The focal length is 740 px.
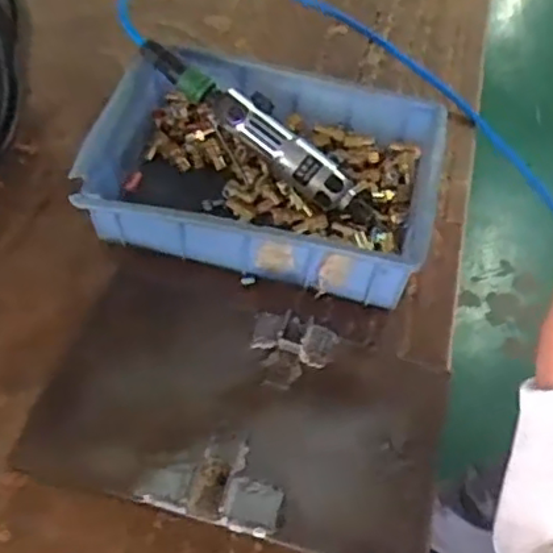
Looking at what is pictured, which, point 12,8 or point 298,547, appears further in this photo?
point 12,8

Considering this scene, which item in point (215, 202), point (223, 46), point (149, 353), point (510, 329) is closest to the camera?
point (149, 353)

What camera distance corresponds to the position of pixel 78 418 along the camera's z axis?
1.817 ft

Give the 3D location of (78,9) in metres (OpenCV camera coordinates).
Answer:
(-0.235, -0.318, 0.881)

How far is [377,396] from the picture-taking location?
59.9cm

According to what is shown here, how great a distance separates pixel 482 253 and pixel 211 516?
129.1cm

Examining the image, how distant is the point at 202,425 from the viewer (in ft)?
1.851

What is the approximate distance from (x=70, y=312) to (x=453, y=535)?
65.6cm

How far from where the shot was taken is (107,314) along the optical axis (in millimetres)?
609

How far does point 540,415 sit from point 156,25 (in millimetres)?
663

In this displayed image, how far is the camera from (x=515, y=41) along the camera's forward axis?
2.268 metres

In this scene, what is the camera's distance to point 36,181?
0.720 meters

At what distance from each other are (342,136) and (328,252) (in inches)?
7.27

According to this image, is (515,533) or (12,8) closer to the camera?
(515,533)

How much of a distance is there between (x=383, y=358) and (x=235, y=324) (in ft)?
0.419

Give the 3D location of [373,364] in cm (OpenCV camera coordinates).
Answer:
(8.1, 7.3, 61.9)

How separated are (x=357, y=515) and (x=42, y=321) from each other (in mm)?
293

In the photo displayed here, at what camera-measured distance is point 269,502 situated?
53.6 cm

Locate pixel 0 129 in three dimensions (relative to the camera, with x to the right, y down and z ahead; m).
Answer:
(-0.259, -0.139, 0.709)

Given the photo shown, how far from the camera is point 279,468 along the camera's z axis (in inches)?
21.59

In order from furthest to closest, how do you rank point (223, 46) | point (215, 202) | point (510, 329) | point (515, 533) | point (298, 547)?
point (510, 329)
point (223, 46)
point (215, 202)
point (298, 547)
point (515, 533)

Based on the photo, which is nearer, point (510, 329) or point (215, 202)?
point (215, 202)

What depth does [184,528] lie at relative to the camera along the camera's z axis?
0.542 metres
